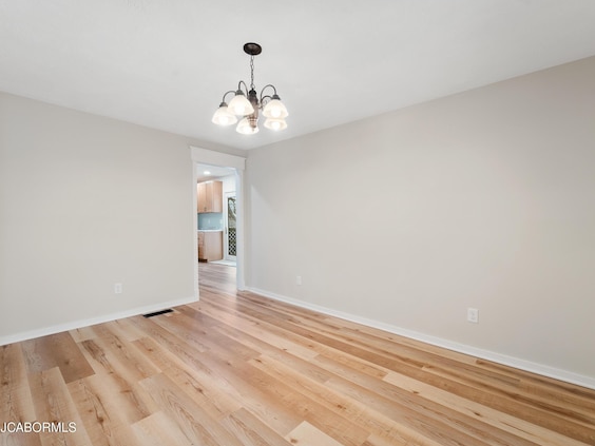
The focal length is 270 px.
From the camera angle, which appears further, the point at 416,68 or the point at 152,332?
the point at 152,332

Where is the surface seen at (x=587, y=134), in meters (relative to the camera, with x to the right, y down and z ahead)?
(2.15, -0.66, 2.00)

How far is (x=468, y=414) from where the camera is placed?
1691 millimetres

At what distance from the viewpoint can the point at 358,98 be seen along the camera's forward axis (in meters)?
2.66

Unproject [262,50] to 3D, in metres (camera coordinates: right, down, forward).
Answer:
(-0.25, -1.23, 1.90)

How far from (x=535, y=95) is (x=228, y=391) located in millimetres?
3315

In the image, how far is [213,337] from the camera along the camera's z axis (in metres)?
2.76

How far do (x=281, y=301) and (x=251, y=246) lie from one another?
1.11 metres

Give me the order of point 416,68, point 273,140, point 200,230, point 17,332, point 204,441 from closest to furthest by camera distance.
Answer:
point 204,441, point 416,68, point 17,332, point 273,140, point 200,230

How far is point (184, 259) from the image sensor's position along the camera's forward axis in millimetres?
3907

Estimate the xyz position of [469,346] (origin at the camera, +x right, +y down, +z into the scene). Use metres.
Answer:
(1.59, 1.14, 2.47)

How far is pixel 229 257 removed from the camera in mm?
8101

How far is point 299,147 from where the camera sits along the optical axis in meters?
3.86

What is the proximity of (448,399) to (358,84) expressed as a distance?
2557mm

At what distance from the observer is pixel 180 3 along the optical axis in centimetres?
149

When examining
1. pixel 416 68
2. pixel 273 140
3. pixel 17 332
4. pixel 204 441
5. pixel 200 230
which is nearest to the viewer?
pixel 204 441

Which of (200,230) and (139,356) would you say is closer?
(139,356)

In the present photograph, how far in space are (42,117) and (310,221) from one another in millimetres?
3195

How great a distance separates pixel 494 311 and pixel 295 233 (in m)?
2.43

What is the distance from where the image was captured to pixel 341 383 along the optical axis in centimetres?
202

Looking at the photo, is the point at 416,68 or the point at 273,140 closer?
the point at 416,68

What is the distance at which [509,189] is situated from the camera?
2.29m

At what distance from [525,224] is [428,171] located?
2.99 feet
